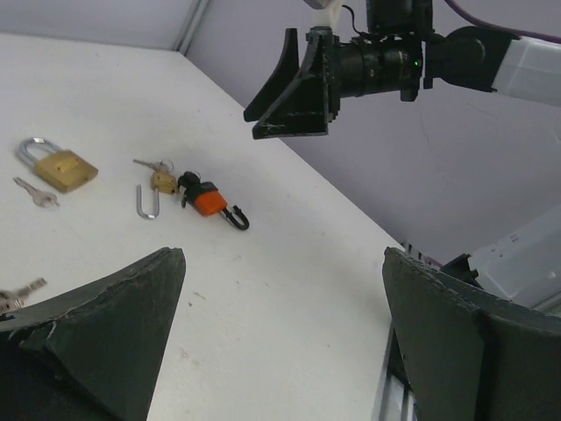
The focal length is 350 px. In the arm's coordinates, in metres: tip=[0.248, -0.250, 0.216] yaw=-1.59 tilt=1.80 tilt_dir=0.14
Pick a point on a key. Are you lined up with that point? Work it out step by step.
Key: pixel (46, 199)
Spot straight below the gripper: below the picture
Error right in the picture: about -0.154 m
Error up in the picture: about 0.169 m
Picture right, in the arm's axes = (cos(yaw), sin(yaw)) = (cos(-1.59), sin(-1.59)) = (-0.019, -1.000)
Picture up, in the arm's axes = (-sin(yaw), cos(yaw)) = (1.000, -0.019)
Move = error right * picture right + error up * picture up = -0.154 * (-0.019, -1.000) + 0.169 * (1.000, -0.019) = (0.172, 0.151) m
Goal = tip + move = (0.248, -0.250) + (0.172, 0.151) = (0.420, -0.099) m
Distance to move = sqrt(0.172^2 + 0.151^2) = 0.229 m
Lined up (within 0.02 m)? 0.229 >= 0.02, so no
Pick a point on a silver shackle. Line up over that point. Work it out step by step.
Silver shackle: pixel (33, 142)
Spot straight below the gripper: below the picture
Error right in the picture: about -0.208 m
Error up in the picture: about 0.239 m
Picture right, in the arm's axes = (cos(yaw), sin(yaw)) = (cos(-1.59), sin(-1.59)) = (-0.019, -1.000)
Picture up, in the arm's axes = (-sin(yaw), cos(yaw)) = (1.000, -0.019)
Move = error right * picture right + error up * picture up = -0.208 * (-0.019, -1.000) + 0.239 * (1.000, -0.019) = (0.243, 0.203) m
Goal = tip + move = (0.248, -0.250) + (0.243, 0.203) = (0.491, -0.047) m
Distance to move = sqrt(0.243^2 + 0.203^2) = 0.317 m
Already lined up (within 0.02 m)? 0.317 >= 0.02, so no
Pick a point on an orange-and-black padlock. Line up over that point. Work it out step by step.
Orange-and-black padlock: pixel (203, 196)
Spot straight below the gripper: below the picture
Error right in the picture: about -0.014 m
Error up in the picture: about 0.269 m
Picture right, in the arm's axes = (cos(yaw), sin(yaw)) = (cos(-1.59), sin(-1.59)) = (-0.019, -1.000)
Picture up, in the arm's axes = (-sin(yaw), cos(yaw)) = (1.000, -0.019)
Move = error right * picture right + error up * picture up = -0.014 * (-0.019, -1.000) + 0.269 * (1.000, -0.019) = (0.269, 0.009) m
Goal = tip + move = (0.248, -0.250) + (0.269, 0.009) = (0.517, -0.241) m
Distance to move = sqrt(0.269^2 + 0.009^2) = 0.269 m
Already lined up (within 0.02 m)? 0.269 >= 0.02, so no
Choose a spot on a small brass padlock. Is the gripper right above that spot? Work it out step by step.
Small brass padlock: pixel (164, 181)
Spot straight below the gripper: below the picture
Error right in the picture: about -0.066 m
Error up in the picture: about 0.271 m
Picture right, in the arm's axes = (cos(yaw), sin(yaw)) = (cos(-1.59), sin(-1.59)) = (-0.019, -1.000)
Picture up, in the arm's axes = (-sin(yaw), cos(yaw)) = (1.000, -0.019)
Move = error right * picture right + error up * picture up = -0.066 * (-0.019, -1.000) + 0.271 * (1.000, -0.019) = (0.272, 0.061) m
Goal = tip + move = (0.248, -0.250) + (0.272, 0.061) = (0.520, -0.189) m
Distance to move = sqrt(0.272^2 + 0.061^2) = 0.279 m
Lined up (within 0.02 m)? 0.279 >= 0.02, so no
